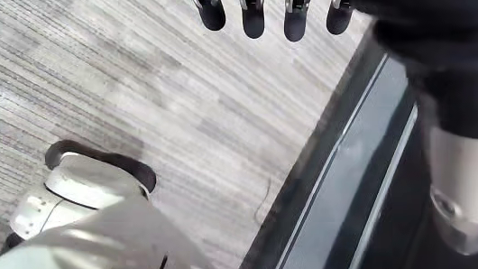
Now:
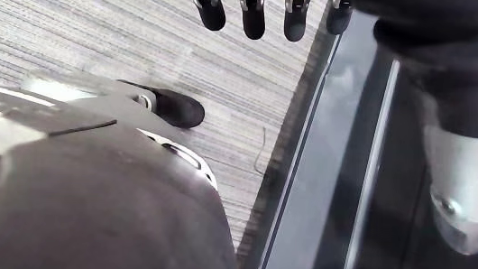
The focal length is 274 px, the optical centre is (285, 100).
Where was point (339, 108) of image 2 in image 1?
[345, 178]
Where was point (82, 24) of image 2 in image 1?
[123, 63]
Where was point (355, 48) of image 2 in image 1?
[368, 123]
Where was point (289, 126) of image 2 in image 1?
[292, 181]
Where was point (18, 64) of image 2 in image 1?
[55, 94]
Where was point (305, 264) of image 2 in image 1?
out of view
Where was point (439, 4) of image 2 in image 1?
on the gripper
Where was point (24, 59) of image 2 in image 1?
[62, 89]
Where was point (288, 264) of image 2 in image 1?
out of view
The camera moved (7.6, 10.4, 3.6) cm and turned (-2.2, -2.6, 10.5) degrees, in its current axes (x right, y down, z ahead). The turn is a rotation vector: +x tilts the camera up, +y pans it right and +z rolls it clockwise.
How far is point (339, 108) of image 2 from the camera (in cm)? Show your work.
Match in image 1: (345, 178)
Lens distortion: small
Without the rotation = (345, 178) rotated by (2.2, 2.6, -10.5) degrees = (370, 154)
Disparity in y = 154 - 108 = 46 px
Pixels from centre = 154 - 100 = 54 px
Depth = (focal length · move down - pixels from centre · move ahead) / disparity = (274 · 10.4 - 54 · 3.6) / 46 = (2849.6 - 194.4) / 46 = 2655.2 / 46 = 57.7 cm
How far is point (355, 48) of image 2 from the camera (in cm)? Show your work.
Match in image 1: (368, 123)
Lens distortion: small
Without the rotation = (368, 123) rotated by (2.2, 2.6, -10.5) degrees = (383, 96)
Disparity in y = 96 - 48 = 48 px
Pixels from centre = 96 - 100 = -4 px
Depth = (focal length · move down - pixels from centre · move ahead) / disparity = (274 · 10.4 - (-4) · 3.6) / 48 = (2849.6 - (-14.4)) / 48 = 2864 / 48 = 59.7 cm
